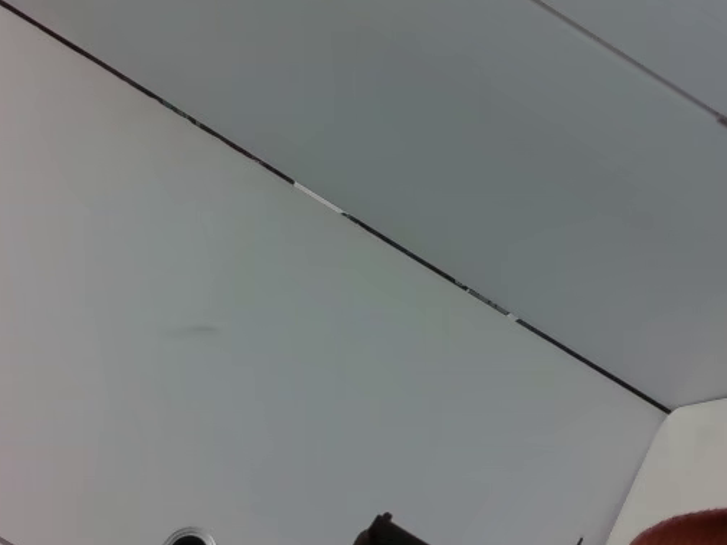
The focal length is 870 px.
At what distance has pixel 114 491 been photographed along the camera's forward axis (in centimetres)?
76.7

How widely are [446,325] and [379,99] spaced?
277mm

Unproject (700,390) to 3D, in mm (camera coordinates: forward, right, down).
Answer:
(768, 297, 104)

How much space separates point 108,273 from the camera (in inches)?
31.76

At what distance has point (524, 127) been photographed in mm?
568

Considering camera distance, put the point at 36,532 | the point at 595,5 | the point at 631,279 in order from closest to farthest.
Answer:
the point at 595,5, the point at 631,279, the point at 36,532

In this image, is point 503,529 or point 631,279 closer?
point 631,279

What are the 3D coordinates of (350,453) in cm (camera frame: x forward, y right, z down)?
(80.0, -1.2, 16.7)

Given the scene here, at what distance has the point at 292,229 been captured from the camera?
83.7 centimetres

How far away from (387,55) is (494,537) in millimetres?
459

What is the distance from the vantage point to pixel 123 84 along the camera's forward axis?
2.782 ft

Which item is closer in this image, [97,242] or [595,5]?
[595,5]

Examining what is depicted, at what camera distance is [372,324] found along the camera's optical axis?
2.718 feet

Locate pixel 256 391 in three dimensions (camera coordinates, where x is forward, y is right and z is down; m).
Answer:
(0.800, -0.098, 0.110)

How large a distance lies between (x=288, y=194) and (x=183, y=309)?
0.149m

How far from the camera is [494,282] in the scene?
80.0 cm

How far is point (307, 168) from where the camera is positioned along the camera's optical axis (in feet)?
2.634

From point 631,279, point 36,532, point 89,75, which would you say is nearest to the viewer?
point 631,279

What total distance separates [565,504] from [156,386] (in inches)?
15.54

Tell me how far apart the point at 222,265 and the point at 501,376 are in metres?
0.286

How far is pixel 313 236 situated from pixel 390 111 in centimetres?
22.4

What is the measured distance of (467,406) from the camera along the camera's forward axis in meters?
0.824
